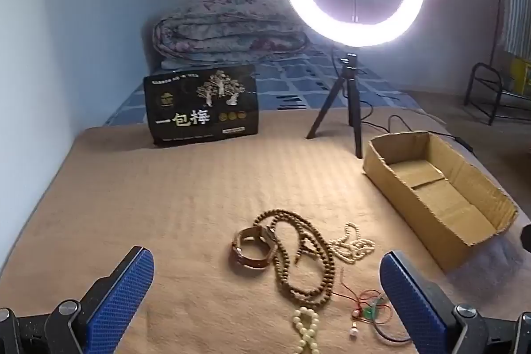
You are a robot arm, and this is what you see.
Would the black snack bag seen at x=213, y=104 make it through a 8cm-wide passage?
no
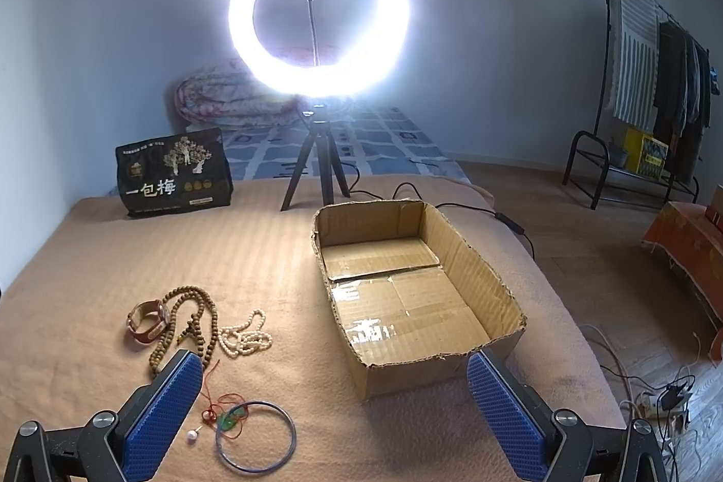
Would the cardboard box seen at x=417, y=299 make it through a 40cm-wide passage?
yes
